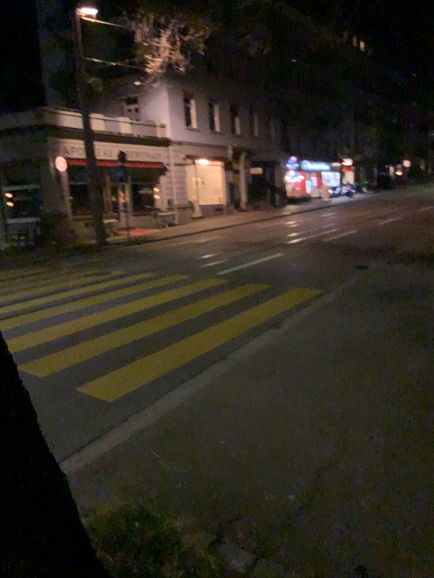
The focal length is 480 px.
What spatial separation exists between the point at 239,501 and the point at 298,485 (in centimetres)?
35

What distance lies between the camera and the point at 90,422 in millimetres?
3926

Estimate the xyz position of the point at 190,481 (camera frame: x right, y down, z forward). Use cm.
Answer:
(-15, 111, 271)

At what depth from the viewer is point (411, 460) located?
9.16ft

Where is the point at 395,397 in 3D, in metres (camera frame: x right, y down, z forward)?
(1.37, 0.88, 3.70)

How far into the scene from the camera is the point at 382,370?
4.31 metres

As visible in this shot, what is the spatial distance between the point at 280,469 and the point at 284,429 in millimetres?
579

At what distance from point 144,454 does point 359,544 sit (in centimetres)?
146

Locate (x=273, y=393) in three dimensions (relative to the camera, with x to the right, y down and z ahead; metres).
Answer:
(0.48, 0.93, 4.07)

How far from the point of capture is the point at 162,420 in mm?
3764

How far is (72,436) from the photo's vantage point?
370cm

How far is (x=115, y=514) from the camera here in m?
2.13

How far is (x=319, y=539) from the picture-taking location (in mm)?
2148

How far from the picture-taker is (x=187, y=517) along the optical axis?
2.33 m

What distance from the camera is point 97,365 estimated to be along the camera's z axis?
498 centimetres
